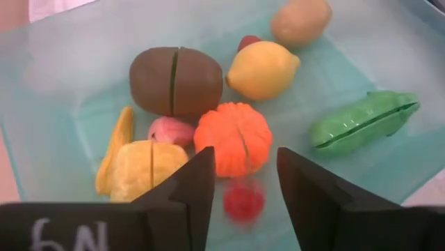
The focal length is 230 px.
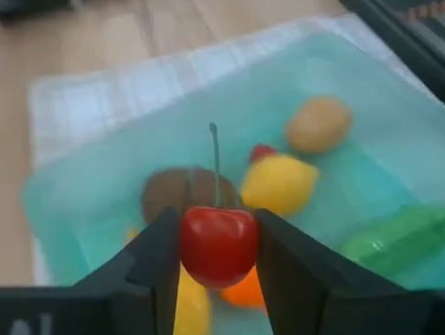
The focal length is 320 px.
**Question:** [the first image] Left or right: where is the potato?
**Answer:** Right

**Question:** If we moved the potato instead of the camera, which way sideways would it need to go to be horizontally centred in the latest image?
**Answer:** Left

